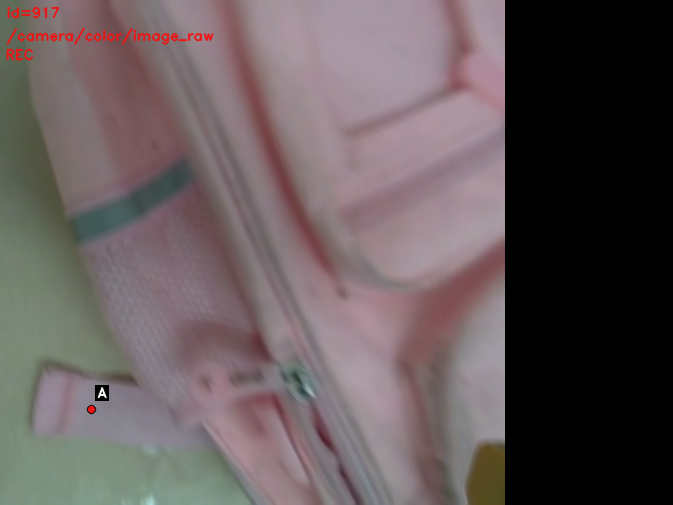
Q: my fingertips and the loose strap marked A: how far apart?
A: about 123mm
